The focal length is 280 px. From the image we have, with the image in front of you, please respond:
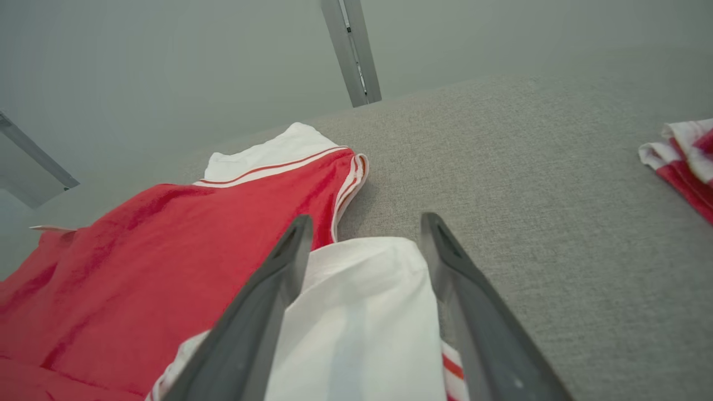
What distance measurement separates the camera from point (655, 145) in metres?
0.161

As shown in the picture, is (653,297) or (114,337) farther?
(114,337)

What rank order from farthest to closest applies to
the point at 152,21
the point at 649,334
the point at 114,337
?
the point at 152,21 > the point at 114,337 > the point at 649,334

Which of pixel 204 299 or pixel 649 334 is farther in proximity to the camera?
pixel 204 299

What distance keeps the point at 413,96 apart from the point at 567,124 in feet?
0.566

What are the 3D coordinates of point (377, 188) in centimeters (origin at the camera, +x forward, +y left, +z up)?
(21.3, -1.7, 0.9)

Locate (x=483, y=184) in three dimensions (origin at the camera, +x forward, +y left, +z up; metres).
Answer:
(0.188, -0.088, 0.011)

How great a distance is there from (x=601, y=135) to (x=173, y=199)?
0.352 metres

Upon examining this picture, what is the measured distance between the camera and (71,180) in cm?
86.5

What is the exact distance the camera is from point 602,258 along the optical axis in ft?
0.436

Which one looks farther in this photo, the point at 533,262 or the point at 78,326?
the point at 78,326

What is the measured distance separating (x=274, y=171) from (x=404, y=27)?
0.465 metres

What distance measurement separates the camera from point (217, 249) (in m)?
0.200

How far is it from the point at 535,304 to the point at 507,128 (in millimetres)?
154

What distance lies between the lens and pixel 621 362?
10.5cm

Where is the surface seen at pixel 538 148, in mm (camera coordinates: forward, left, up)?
(199, -135, 37)

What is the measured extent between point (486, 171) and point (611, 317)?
0.359 ft

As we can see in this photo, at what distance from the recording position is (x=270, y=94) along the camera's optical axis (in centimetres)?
65.0

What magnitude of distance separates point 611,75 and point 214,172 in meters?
0.411

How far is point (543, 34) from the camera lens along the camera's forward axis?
0.530 metres

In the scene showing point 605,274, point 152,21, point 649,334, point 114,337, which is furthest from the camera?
point 152,21

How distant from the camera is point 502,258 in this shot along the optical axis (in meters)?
0.147

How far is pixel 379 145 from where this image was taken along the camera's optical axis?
0.848ft
